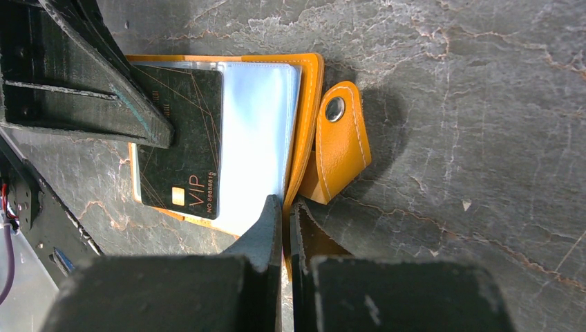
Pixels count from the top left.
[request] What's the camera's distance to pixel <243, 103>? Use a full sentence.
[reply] The distance between the camera and pixel <243, 103> comes out to 14.5 cm.
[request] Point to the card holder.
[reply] <312, 90>
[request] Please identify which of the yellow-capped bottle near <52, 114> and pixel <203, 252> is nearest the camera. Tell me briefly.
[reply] I don't see a yellow-capped bottle.
